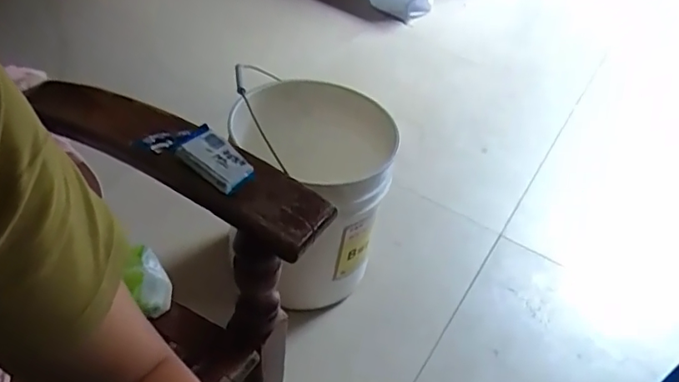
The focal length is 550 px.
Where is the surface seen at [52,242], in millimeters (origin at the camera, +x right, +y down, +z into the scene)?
(-125, 22, 240)

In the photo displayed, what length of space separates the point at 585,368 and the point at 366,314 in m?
0.460

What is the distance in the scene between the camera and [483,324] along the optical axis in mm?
1168

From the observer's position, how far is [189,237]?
1.183 meters

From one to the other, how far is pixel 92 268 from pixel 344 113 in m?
0.860

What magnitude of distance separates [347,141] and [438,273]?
38.5cm

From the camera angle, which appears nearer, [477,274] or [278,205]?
[278,205]

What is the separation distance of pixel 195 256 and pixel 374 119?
48.3 cm

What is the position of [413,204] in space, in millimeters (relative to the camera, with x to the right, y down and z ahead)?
(196, 37, 1470)

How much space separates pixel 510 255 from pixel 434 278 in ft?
0.635

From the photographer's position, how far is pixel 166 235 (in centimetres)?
119.1

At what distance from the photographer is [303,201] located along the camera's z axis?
559mm

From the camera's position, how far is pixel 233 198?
53.3cm

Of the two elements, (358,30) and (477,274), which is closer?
(477,274)

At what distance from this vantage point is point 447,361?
110.5cm

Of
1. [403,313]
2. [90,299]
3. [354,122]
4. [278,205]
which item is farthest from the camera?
[403,313]

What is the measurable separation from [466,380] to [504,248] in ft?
1.224

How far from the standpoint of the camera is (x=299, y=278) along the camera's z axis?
3.418 ft

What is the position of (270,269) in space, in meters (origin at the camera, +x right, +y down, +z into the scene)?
(-0.073, 0.083, 0.585)

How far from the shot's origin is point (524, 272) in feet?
4.129

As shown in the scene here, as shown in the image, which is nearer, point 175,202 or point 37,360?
point 37,360

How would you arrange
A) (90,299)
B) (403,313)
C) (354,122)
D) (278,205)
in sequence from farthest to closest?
(403,313) > (354,122) > (278,205) > (90,299)

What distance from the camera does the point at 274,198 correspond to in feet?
1.808
